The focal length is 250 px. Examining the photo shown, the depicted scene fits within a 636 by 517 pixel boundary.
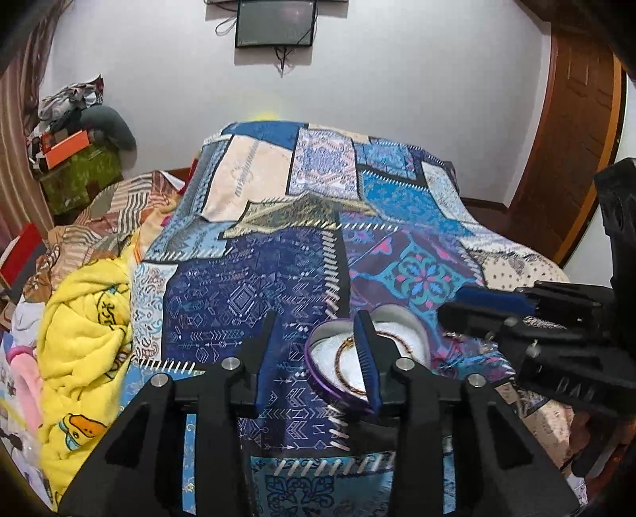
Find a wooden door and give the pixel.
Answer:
(572, 131)

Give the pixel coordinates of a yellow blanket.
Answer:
(83, 330)

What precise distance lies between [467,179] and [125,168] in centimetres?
254.7

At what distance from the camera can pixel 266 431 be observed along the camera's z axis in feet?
0.48

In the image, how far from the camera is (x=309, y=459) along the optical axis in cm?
13.2

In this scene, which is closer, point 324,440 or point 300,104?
point 324,440

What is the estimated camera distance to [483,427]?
4.4cm

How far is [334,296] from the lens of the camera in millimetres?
234

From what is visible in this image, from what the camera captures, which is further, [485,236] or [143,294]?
[485,236]

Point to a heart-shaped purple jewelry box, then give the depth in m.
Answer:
(318, 372), 0.158 m

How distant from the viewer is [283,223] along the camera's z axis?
343 millimetres

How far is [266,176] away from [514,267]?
1.775 feet

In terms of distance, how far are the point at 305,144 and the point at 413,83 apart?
1067 millimetres

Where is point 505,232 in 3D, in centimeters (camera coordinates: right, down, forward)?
(155.9, -20.0, 159.8)

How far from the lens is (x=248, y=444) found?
0.14m

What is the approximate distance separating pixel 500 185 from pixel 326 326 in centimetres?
230.7

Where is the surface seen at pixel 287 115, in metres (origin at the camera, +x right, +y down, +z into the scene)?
(-0.178, -0.803, 1.227)

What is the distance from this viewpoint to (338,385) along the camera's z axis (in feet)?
0.50

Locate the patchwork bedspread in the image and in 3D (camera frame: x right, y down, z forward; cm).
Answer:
(278, 274), at (-4.2, 1.8, 24.8)

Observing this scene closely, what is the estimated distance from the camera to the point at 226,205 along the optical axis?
0.44 m

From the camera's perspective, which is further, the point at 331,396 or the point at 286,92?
the point at 286,92
